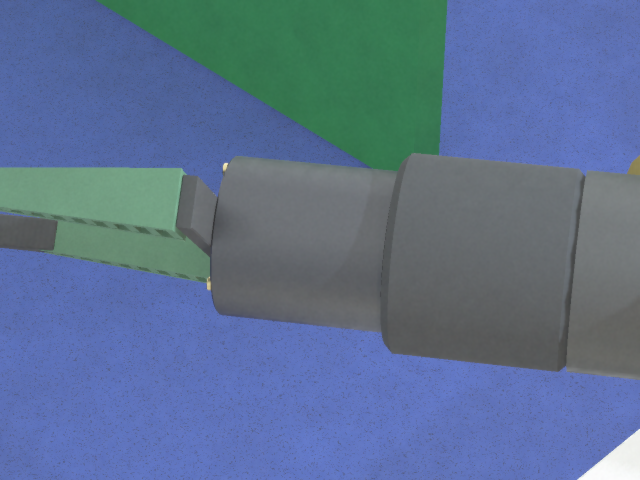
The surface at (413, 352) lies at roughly 706 mm from the camera.
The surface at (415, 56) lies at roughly 2057 mm from the camera.
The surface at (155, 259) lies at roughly 776 mm from the camera.
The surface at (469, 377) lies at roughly 1952 mm from the camera.
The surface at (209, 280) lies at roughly 707 mm from the camera.
